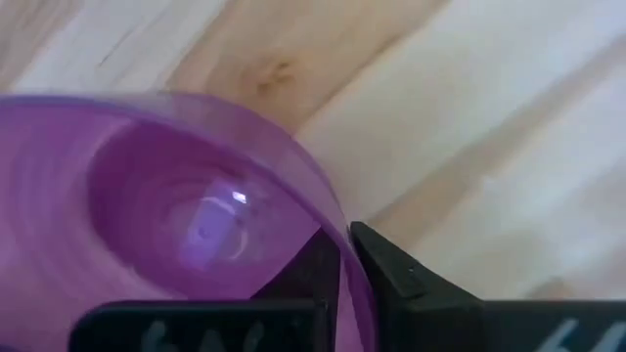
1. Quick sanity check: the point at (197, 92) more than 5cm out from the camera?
Yes
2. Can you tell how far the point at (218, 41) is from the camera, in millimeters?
Its depth is about 92mm.
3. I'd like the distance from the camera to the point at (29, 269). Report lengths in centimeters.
About 12.6cm from the camera.
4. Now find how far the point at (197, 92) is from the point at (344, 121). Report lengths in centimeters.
My estimate is 4.8cm.
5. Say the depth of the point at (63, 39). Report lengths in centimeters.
8.8cm from the camera.
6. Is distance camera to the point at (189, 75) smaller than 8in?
Yes
